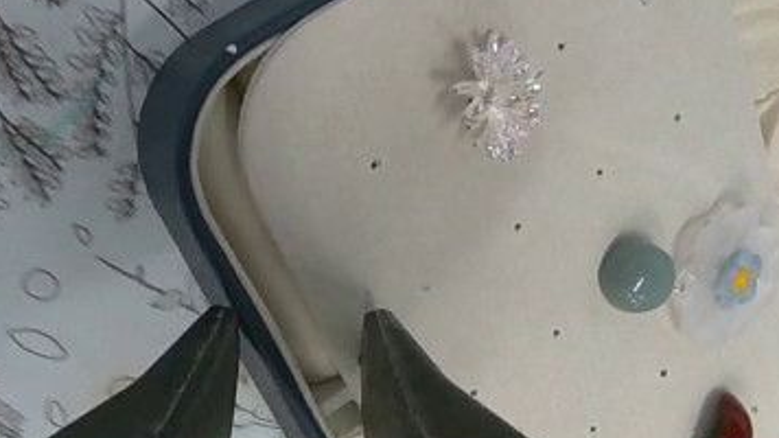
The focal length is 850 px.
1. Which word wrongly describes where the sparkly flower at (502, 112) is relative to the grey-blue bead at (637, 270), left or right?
right
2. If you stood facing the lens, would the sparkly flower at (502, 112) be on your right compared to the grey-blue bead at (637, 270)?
yes
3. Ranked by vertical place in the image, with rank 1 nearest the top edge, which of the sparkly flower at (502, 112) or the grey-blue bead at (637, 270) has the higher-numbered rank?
the grey-blue bead
